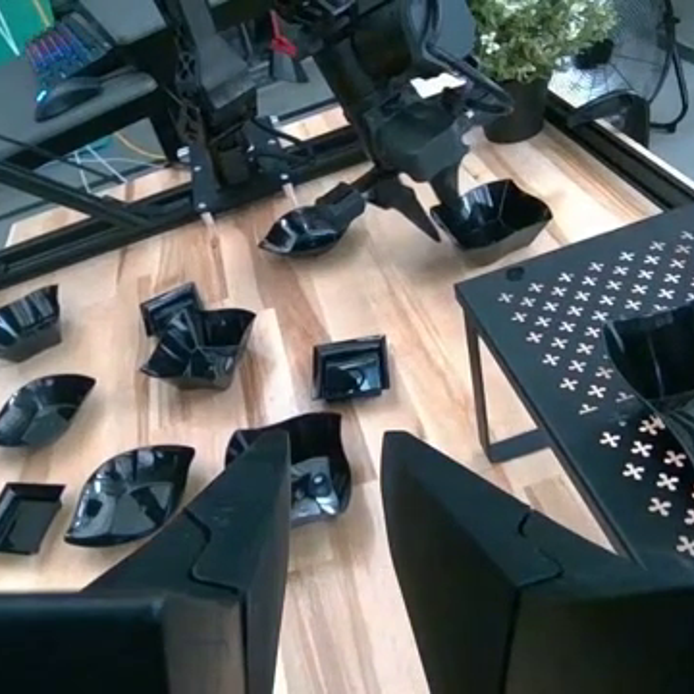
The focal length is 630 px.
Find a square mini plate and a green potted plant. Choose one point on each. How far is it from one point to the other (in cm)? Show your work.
Square mini plate: pixel (16, 523), depth ≈ 49.3 cm
Green potted plant: pixel (534, 31), depth ≈ 58.0 cm
Difference across the image ≈ 62.1 cm
Depth difference = 58.0 − 49.3 = 8.7 cm
Total distance = √(difference across the image² + depth difference²) = √(62.1² + 8.7²) = 62.7 cm
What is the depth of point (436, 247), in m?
0.609
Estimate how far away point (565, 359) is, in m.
0.278
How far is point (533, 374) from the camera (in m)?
0.277
